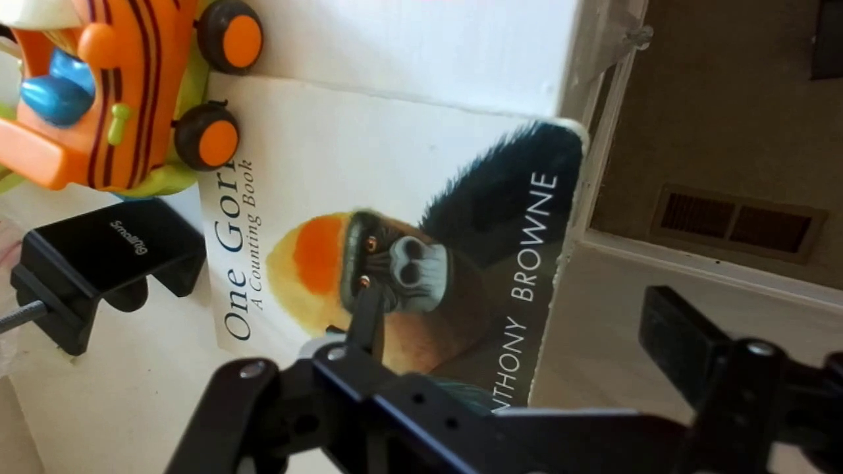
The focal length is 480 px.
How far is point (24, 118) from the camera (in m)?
0.199
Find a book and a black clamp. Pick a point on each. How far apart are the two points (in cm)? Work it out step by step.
Book: at (407, 264), depth ≈ 21.7 cm
Black clamp: at (111, 250), depth ≈ 24.8 cm
Difference in the image plane ≈ 15.3 cm
Depth difference = 24.8 - 21.7 = 3.1 cm
Straight-line distance = √(difference in the image plane² + depth difference²) = √(15.3² + 3.1²) = 15.6 cm
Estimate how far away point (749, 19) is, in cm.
100.1
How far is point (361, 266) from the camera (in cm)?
22.8
